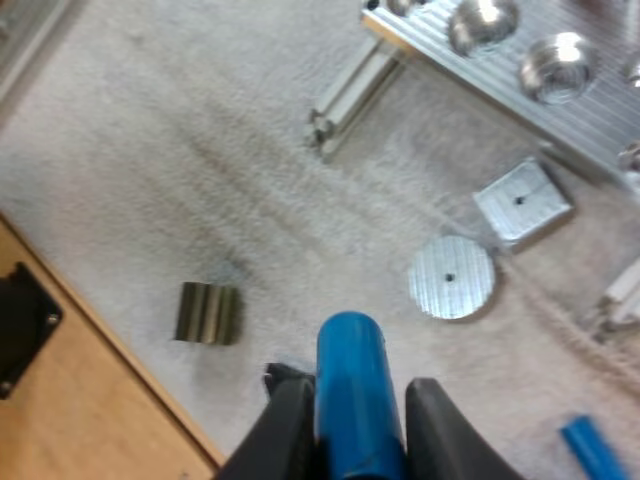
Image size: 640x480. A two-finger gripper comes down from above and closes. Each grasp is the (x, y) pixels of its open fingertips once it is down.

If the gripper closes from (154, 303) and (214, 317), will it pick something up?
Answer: No

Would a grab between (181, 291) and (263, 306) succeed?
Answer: Yes

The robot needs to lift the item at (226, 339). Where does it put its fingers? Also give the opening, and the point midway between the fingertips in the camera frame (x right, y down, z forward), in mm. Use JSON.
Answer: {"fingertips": [[219, 353], [225, 279]], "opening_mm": 53, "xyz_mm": [-75, 47, 435]}

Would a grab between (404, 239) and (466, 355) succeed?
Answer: Yes

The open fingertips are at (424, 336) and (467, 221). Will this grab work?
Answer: Yes

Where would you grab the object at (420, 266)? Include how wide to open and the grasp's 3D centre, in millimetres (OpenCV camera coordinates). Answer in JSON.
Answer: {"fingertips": [[452, 222], [459, 343]], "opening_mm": 75, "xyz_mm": [79, 20, 374]}

